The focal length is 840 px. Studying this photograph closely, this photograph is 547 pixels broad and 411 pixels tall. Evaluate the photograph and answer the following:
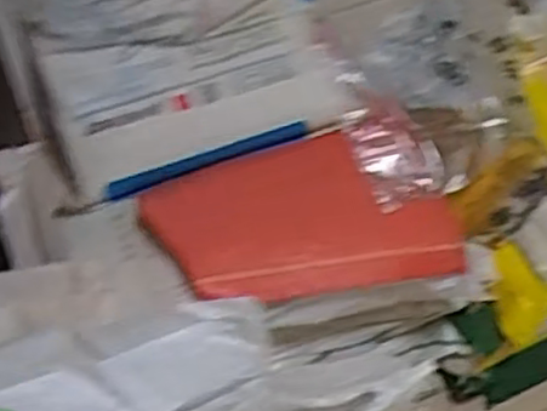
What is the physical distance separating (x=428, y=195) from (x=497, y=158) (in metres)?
0.122

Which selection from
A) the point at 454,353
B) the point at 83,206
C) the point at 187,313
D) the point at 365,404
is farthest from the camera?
the point at 454,353

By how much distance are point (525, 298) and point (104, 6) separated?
0.838 m

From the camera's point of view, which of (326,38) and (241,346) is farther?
(326,38)

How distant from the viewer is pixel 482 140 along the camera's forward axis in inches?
51.97

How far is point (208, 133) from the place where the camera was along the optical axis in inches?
50.96

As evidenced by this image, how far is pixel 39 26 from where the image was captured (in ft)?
4.185

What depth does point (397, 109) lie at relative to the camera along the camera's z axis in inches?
52.55

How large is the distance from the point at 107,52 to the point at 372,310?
0.566m

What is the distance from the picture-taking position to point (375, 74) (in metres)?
1.465

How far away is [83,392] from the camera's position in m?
0.967

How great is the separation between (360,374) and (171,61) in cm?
53.9

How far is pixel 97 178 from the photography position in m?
1.291

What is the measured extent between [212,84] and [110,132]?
0.171 metres

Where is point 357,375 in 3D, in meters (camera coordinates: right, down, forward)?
(0.122, 0.249, 1.227)

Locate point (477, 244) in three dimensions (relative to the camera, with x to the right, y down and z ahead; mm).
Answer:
(360, 69, 1473)

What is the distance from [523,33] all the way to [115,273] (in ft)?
2.694

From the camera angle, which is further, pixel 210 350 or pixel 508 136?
pixel 508 136

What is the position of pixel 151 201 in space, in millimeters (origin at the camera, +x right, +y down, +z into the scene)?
(-184, -5, 1286)

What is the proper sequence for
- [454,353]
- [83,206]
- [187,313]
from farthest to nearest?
[454,353], [83,206], [187,313]

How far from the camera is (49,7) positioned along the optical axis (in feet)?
4.123

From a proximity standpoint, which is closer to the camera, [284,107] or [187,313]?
[187,313]

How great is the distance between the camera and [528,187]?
137.8cm
